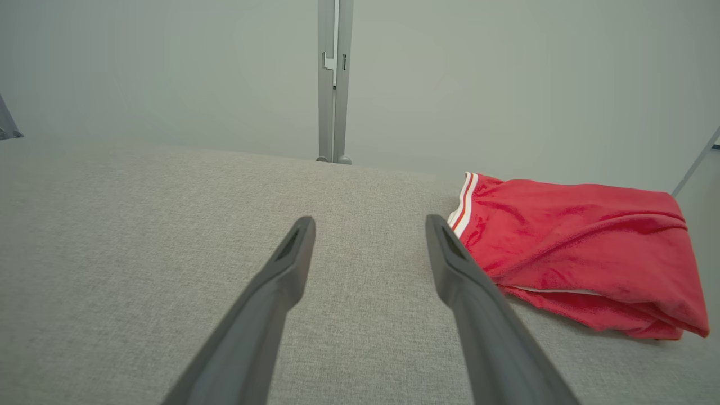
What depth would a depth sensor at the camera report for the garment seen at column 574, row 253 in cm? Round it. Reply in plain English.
It's about 23 cm away.
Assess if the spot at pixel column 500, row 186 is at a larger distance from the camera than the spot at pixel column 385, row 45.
No
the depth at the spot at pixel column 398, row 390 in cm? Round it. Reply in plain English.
It's roughly 18 cm from the lens.
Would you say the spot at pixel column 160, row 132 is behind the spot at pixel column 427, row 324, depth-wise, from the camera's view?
Yes
